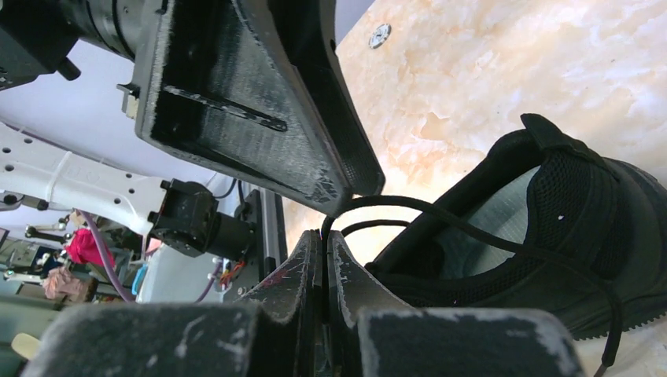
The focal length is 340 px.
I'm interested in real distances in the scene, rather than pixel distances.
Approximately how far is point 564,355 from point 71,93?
2.618 ft

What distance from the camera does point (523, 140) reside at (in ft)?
0.45

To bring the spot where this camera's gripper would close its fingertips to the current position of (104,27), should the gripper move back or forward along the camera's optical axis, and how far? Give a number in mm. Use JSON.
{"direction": "forward", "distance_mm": 19}

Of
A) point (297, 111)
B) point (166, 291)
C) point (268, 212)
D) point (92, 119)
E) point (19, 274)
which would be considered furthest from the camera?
point (19, 274)

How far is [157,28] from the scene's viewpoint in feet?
0.41

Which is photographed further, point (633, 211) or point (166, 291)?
point (166, 291)

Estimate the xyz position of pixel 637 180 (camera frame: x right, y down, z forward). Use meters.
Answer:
(0.142, -0.005, 0.157)

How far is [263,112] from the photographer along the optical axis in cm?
12.7

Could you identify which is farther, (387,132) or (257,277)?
(257,277)

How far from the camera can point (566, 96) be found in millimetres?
249

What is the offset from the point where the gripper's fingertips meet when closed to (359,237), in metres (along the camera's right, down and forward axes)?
(0.031, 0.029, 0.209)

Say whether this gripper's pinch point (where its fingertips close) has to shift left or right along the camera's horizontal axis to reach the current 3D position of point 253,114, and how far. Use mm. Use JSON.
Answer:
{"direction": "left", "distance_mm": 26}

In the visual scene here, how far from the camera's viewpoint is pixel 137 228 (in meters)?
0.42

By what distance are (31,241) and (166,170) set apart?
3.17 metres

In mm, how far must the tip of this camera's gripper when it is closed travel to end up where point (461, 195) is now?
81

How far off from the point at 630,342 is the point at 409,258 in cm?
12.1

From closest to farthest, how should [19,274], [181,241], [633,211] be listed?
[633,211], [181,241], [19,274]

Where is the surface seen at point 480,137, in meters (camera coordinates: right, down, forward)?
(0.127, -0.046, 0.293)

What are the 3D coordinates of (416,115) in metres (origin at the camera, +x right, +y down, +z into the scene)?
(0.090, -0.082, 0.368)

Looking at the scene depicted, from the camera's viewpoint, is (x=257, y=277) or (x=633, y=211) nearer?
(x=633, y=211)

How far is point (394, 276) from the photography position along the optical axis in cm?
17.4

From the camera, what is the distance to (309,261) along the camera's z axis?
10.4 centimetres

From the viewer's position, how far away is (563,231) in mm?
133

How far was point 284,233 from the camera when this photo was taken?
47.9 centimetres

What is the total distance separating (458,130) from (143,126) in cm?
26.6

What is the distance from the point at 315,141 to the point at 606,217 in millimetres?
121

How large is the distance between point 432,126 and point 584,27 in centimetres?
14.0
